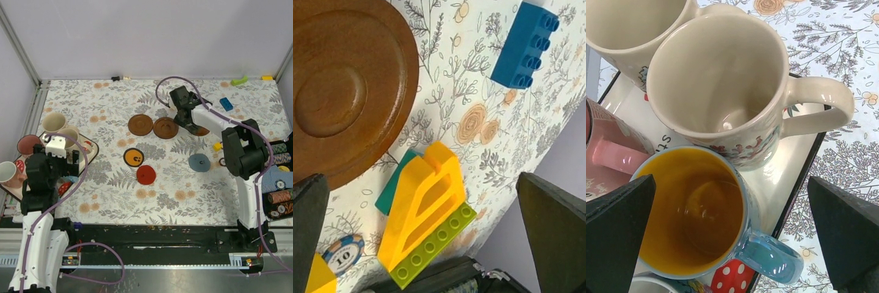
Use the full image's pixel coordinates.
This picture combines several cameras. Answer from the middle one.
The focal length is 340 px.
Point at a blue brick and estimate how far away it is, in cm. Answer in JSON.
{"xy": [525, 44], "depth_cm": 25.8}
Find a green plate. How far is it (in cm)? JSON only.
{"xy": [434, 247], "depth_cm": 29.8}
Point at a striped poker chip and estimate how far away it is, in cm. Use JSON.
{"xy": [343, 253], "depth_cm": 24.9}
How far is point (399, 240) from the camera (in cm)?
24.7
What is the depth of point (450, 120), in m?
0.269
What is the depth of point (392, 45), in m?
0.174
